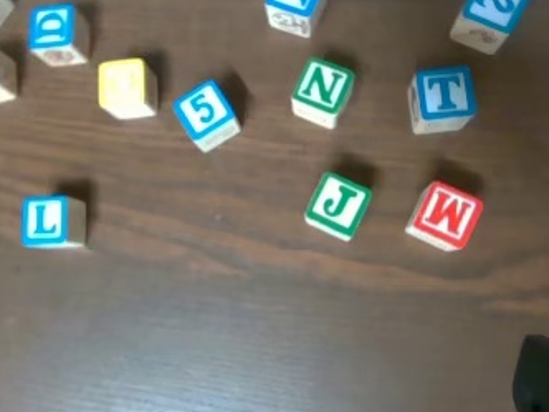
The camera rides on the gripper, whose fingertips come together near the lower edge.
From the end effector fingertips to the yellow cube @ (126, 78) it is 11 inches.
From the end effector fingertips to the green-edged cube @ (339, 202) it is 9 inches.
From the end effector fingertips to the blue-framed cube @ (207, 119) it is 10 inches.
